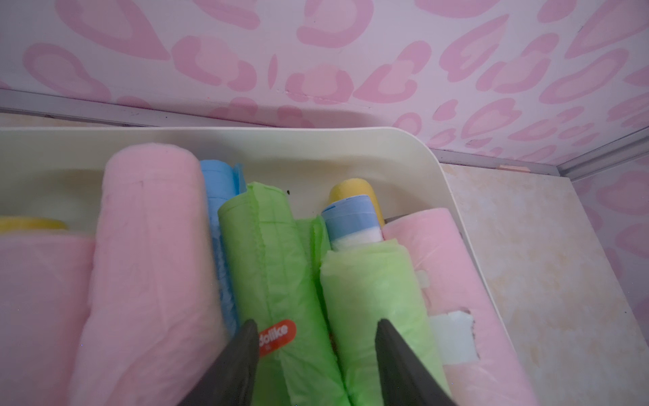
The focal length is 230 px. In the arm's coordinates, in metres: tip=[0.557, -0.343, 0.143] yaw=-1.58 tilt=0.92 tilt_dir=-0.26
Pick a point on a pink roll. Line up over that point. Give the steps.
Pink roll: pixel (150, 245)
Going straight down, the gripper lands at: (308, 328)
Offset right in the picture ≈ -0.070 m
Offset up in the picture ≈ 0.030 m
Picture right, in the arm's axes = (cos(yaw), sin(yaw)) = (cos(-1.58), sin(-1.58)) = (-0.009, -1.000)
Picture up, in the arm's axes = (-sin(yaw), cos(yaw)) = (1.000, -0.009)
Move = offset right × picture right + offset up × picture up = -0.070 × (-0.009, -1.000) + 0.030 × (1.000, -0.009) = (0.031, 0.070) m
Target = tip + move = (0.557, -0.343) + (0.031, 0.070) = (0.588, -0.273) m
Distance to move = √(0.031² + 0.070²) = 0.077 m
Lined up before the move (within 0.02 m)? 0.077 ≥ 0.02, so no
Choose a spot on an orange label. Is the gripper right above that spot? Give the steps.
Orange label: pixel (278, 337)
Going straight down, the gripper lands at: (308, 328)
Offset right in the picture ≈ -0.014 m
Offset up in the picture ≈ -0.003 m
Picture right, in the arm's axes = (cos(yaw), sin(yaw)) = (cos(-1.58), sin(-1.58)) = (-0.009, -1.000)
Picture up, in the arm's axes = (-sin(yaw), cos(yaw)) = (1.000, -0.009)
Move = offset right × picture right + offset up × picture up = -0.014 × (-0.009, -1.000) + (-0.003) × (1.000, -0.009) = (-0.003, 0.014) m
Target = tip + move = (0.557, -0.343) + (-0.003, 0.014) = (0.554, -0.329) m
Distance to move = √((-0.003)² + 0.014²) = 0.014 m
Lined up (within 0.02 m)? 0.014 < 0.02, so yes
